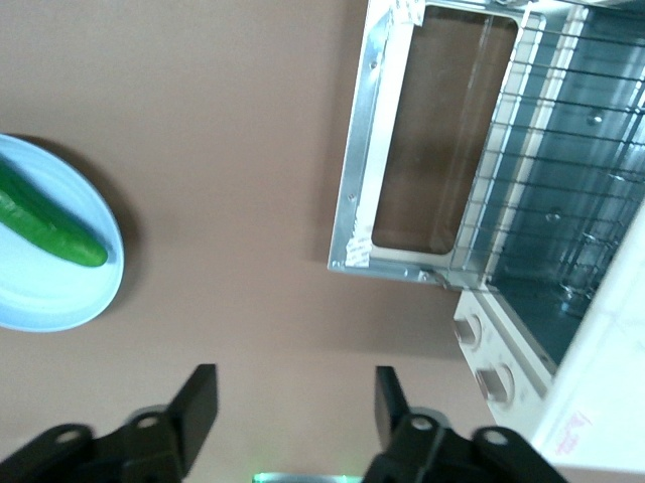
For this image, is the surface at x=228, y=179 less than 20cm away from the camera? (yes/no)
no
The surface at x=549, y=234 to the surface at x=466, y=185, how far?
9.8cm
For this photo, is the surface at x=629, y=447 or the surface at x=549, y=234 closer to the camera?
the surface at x=629, y=447
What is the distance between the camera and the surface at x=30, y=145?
36.4cm
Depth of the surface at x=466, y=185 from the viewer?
41.6cm
